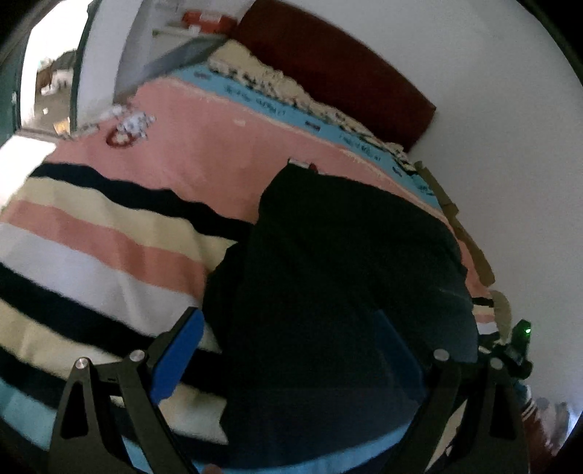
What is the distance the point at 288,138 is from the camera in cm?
59.4

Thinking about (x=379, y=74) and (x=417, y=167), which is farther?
(x=417, y=167)

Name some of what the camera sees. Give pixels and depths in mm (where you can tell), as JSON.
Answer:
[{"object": "white wall", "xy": [473, 65]}, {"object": "dark red headboard", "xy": [336, 68], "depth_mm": 1009}]

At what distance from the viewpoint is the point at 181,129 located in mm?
359

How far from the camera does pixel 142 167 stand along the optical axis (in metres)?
0.251

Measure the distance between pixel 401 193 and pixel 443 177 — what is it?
623mm

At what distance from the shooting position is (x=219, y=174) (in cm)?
33.0

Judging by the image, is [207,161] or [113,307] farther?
[207,161]

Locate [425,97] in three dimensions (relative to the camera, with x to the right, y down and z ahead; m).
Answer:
(1.004, -1.088, 1.147)

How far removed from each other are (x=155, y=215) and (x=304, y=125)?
0.730 metres

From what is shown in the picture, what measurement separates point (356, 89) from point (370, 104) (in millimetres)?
147

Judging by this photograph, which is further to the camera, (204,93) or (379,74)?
(379,74)

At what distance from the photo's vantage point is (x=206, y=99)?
51.8 centimetres

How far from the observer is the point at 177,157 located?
302 mm

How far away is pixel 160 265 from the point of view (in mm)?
195

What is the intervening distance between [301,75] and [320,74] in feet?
0.382

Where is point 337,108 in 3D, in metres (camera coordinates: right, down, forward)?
(0.306, -0.858, 1.192)

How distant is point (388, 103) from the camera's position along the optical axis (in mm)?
1179
